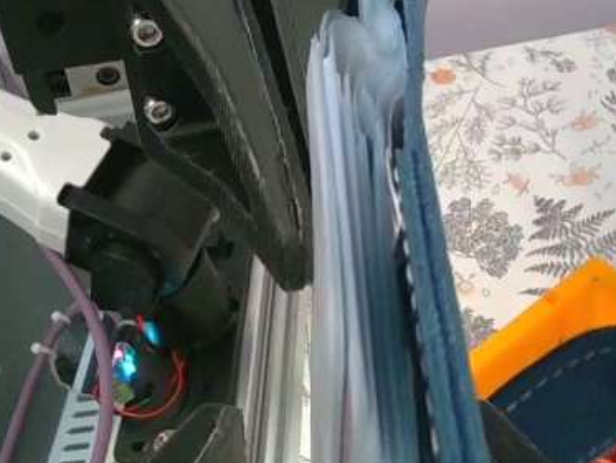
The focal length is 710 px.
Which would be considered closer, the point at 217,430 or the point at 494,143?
the point at 217,430

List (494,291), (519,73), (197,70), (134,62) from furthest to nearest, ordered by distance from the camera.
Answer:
1. (519,73)
2. (494,291)
3. (134,62)
4. (197,70)

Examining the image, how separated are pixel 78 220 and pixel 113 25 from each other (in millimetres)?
228

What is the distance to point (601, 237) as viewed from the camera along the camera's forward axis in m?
0.46

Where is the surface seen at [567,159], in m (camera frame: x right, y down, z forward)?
(0.190, -0.053, 0.509)

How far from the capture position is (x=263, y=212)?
0.381 ft

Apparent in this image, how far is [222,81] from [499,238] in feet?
1.28

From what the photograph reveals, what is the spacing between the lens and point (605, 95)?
539mm

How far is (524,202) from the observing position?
19.44 inches

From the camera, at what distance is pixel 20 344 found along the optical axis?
52.6cm

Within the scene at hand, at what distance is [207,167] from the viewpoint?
14.8cm

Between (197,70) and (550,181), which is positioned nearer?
(197,70)

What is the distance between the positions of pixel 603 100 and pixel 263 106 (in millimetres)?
490

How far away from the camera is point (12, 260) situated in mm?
587

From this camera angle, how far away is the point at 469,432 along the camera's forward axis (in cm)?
6.5

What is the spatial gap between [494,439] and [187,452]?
0.03 m

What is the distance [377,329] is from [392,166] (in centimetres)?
2.0

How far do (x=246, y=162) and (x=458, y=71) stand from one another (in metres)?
0.53

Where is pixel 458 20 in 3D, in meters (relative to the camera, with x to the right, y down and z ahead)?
(0.140, -0.196, 0.644)

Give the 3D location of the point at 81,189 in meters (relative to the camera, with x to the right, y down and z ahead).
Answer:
(-0.116, -0.022, 0.370)

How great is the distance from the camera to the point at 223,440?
84 mm

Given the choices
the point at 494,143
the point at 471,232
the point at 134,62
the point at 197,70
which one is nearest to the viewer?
the point at 197,70
